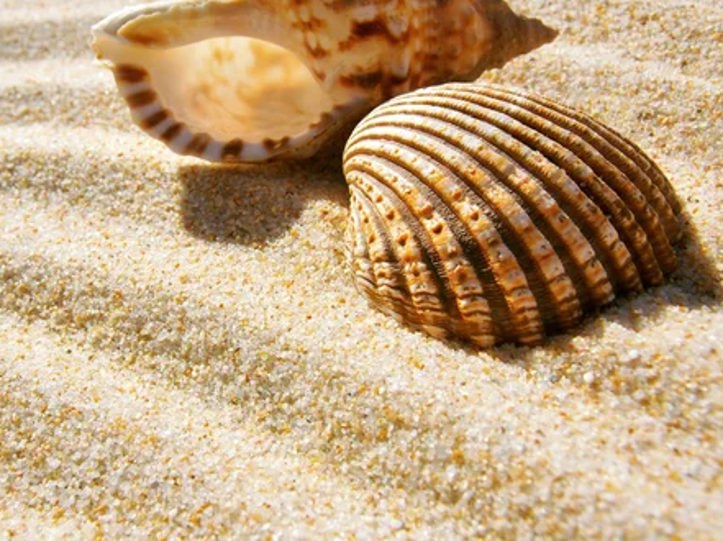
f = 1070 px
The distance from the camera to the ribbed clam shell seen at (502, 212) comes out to 16 cm.
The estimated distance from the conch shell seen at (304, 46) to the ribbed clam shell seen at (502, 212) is 5 cm.
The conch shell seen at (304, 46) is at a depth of 19 cm.
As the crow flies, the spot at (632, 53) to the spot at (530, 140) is 6 cm.
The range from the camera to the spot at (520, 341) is 16 cm.
